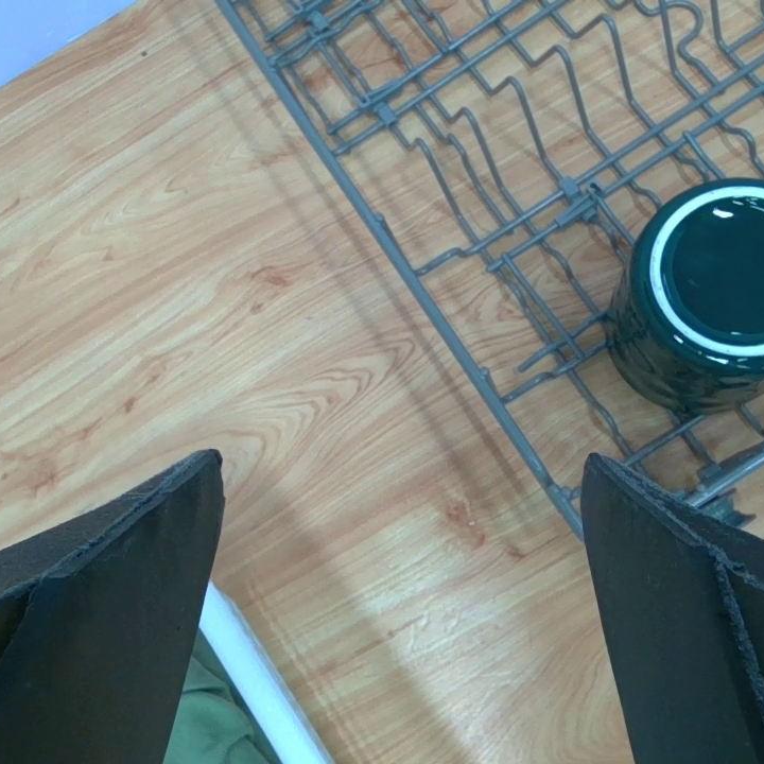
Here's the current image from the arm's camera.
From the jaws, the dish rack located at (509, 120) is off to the right as seen in the photo.
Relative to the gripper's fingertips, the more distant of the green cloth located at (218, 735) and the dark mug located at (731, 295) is the green cloth.
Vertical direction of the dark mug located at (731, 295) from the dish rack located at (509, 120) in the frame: down
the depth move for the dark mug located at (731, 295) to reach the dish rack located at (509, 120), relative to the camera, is farther
